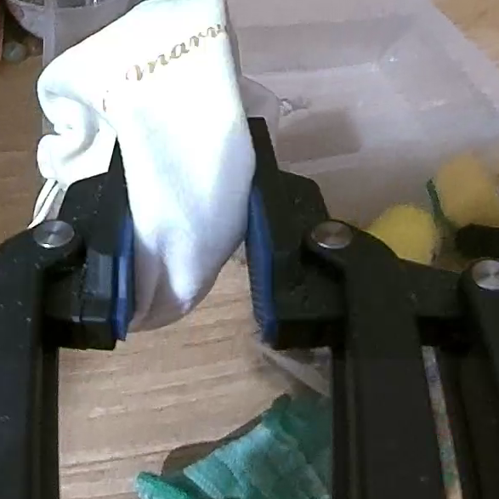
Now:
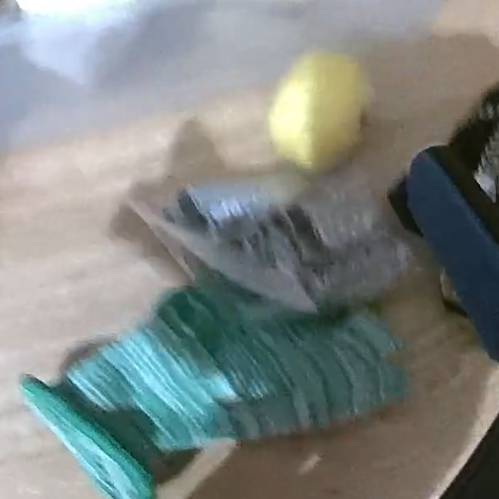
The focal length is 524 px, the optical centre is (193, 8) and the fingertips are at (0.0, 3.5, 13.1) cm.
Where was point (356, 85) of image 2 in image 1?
[427, 231]
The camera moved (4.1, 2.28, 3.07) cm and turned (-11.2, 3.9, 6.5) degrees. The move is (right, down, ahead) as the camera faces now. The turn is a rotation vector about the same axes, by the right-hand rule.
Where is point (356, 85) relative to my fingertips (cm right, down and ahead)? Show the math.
In image 1: (427, 231)
Lens distortion: too large to triangulate
Depth ≈ 19.8 cm
Right of the camera ≈ 6.4 cm
Down from the camera ≈ 3.0 cm
From the fingertips = (right, down, depth) - fingertips = (6.4, 3.0, 19.8) - (0.0, 3.5, 13.1) = (6.4, -0.5, 6.7) cm
Between the fingers? no
